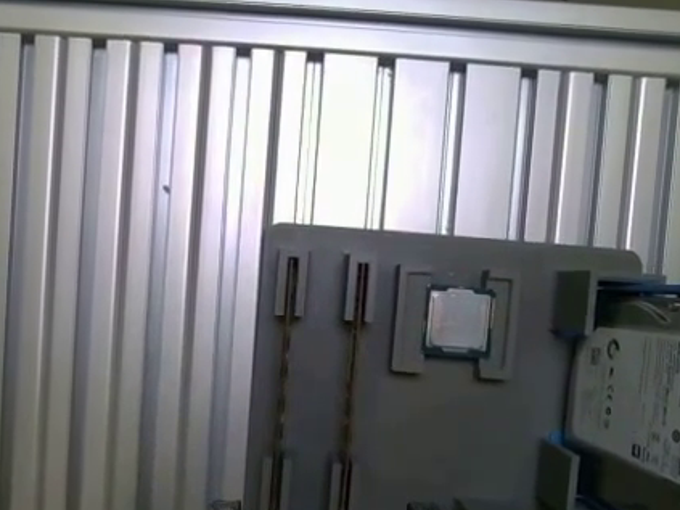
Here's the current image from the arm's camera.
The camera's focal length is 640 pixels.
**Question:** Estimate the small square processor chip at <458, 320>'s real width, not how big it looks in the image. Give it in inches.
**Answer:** It measures about 1.3 inches.

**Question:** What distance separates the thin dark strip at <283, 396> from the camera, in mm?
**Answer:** It's 345 millimeters away.

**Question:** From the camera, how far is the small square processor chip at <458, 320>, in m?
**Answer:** Maybe 0.331 meters.

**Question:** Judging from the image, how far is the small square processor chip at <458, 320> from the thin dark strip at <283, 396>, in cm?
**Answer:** 10.1 centimeters

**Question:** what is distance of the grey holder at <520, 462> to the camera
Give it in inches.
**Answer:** Depth: 13.6 inches.

